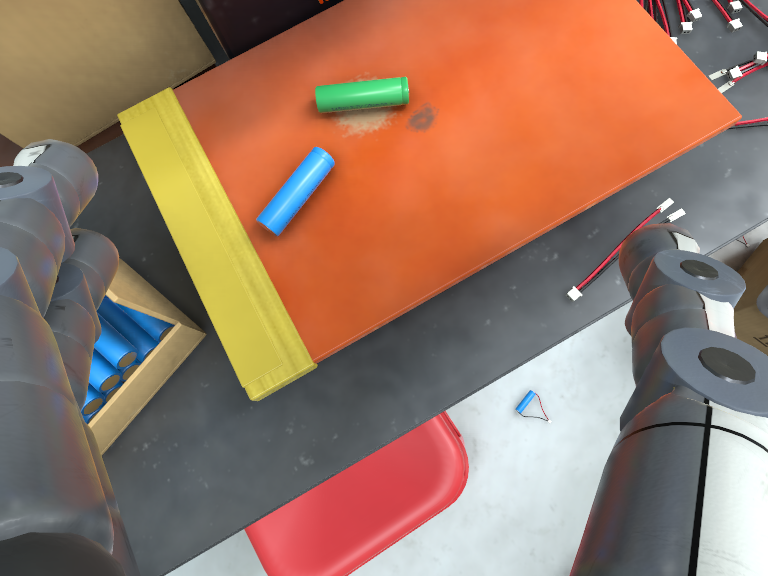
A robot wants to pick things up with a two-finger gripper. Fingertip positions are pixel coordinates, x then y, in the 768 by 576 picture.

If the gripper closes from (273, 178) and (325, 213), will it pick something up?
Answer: Yes

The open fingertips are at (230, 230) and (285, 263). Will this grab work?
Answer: No

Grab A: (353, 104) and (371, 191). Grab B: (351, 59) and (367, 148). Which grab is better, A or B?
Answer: B

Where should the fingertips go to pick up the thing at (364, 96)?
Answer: [[361, 76], [365, 128]]

